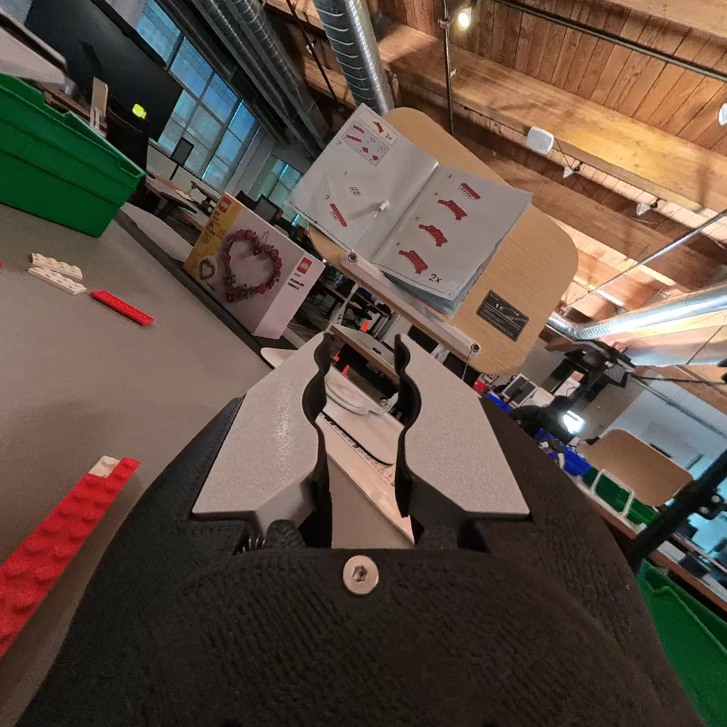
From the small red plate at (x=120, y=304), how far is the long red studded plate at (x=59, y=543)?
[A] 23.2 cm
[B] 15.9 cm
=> A
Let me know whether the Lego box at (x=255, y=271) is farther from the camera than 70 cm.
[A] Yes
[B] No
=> B
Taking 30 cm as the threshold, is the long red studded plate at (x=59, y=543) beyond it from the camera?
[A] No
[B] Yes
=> A
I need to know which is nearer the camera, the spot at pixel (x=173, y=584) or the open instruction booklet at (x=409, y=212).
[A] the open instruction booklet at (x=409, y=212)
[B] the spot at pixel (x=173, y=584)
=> B
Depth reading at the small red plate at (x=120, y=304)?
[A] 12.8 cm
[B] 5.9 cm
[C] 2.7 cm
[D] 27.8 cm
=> D
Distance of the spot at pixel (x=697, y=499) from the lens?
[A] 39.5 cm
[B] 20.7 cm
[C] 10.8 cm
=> A
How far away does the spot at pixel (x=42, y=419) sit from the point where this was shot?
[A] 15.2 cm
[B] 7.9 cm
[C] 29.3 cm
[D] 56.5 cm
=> A
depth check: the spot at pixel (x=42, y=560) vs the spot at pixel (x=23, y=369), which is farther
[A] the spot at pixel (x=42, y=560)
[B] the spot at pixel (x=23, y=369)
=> B
